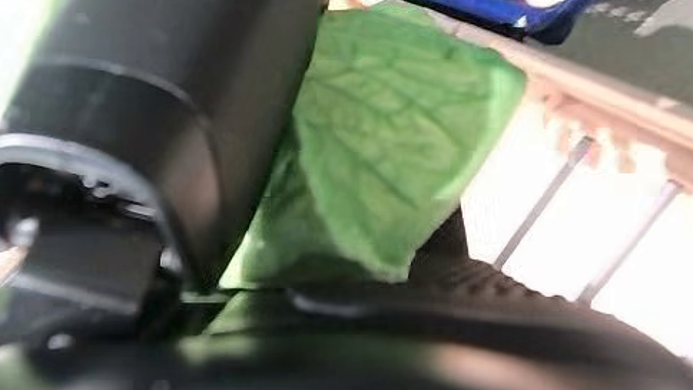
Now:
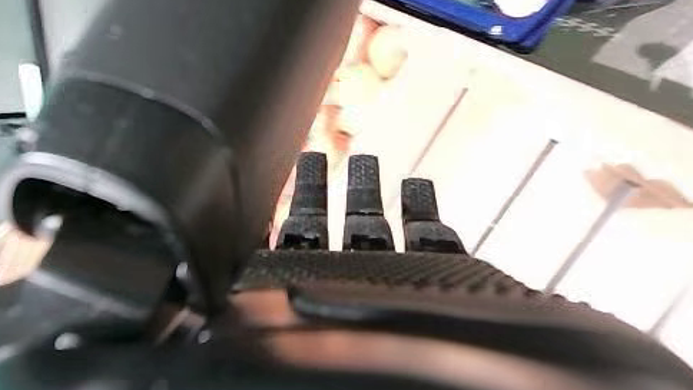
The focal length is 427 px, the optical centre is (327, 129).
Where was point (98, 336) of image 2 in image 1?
on the gripper
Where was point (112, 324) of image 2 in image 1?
on the gripper
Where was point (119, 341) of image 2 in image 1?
on the gripper
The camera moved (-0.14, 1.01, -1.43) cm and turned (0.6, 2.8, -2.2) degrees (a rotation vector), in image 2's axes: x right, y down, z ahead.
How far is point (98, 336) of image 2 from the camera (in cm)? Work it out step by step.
In image 1: it moves with the camera, so can't triangulate
Depth by eye ≈ 5.0 cm
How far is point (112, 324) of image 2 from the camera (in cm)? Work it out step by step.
In image 1: it moves with the camera, so can't triangulate
Depth by eye ≈ 5.0 cm
